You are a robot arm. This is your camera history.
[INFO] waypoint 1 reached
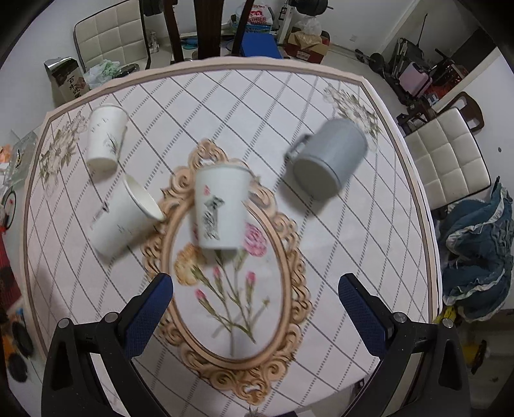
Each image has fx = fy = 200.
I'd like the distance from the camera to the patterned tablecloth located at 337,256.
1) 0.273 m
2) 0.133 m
1)
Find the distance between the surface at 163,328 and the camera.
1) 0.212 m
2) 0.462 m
1)
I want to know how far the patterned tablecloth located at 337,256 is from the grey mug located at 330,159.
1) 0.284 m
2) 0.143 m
2)
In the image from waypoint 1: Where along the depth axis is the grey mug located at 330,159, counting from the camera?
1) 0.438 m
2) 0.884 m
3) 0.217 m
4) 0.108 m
3)
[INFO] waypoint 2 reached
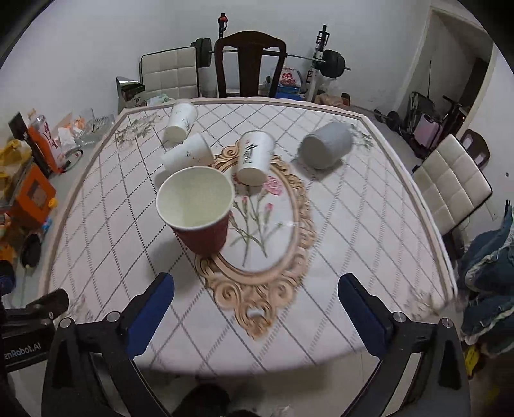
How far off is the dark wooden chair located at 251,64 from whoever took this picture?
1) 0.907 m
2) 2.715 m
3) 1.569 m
1)
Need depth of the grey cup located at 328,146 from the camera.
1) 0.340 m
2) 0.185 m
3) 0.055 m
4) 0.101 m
1)
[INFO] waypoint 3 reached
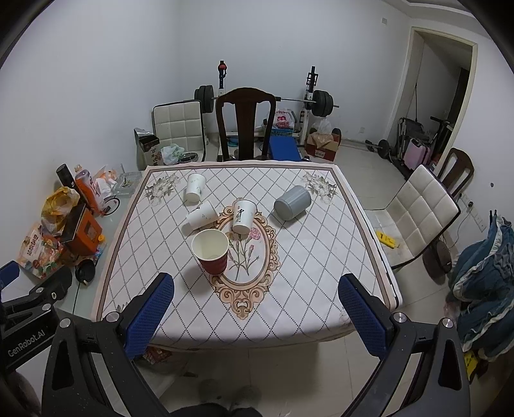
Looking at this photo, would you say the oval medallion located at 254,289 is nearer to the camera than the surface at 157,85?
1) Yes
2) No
1)
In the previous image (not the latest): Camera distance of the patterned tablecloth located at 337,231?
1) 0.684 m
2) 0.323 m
2)
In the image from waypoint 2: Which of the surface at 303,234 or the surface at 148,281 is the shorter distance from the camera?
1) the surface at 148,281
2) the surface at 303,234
1)
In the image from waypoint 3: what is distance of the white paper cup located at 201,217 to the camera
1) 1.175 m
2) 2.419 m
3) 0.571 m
3)
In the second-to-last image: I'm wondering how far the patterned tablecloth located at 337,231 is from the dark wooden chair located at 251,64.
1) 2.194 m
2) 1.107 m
2)
